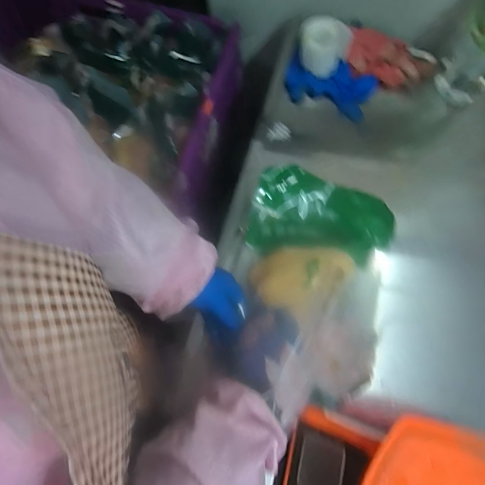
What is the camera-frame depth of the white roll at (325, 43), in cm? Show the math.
Edge pixels: (325, 15), (325, 78)
Real size parallel to the image plane ≈ 11.3 cm
Size in pixels = 78 − 15 = 63 px
Focal length ≈ 340 px
Depth = focal length × real size ÷ size in pixels = 340 × 11.3 ÷ 63 = 61.0 cm
